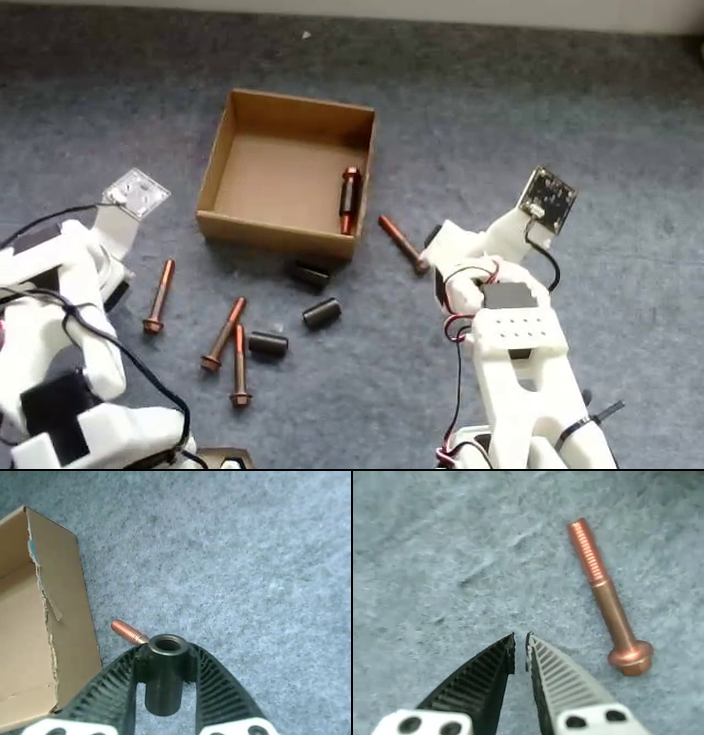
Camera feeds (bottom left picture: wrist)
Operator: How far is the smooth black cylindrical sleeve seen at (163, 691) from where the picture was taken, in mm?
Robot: 115mm
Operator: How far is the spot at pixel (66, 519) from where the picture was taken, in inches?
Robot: 9.5in
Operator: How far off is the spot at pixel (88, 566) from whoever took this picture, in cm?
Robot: 22.1cm
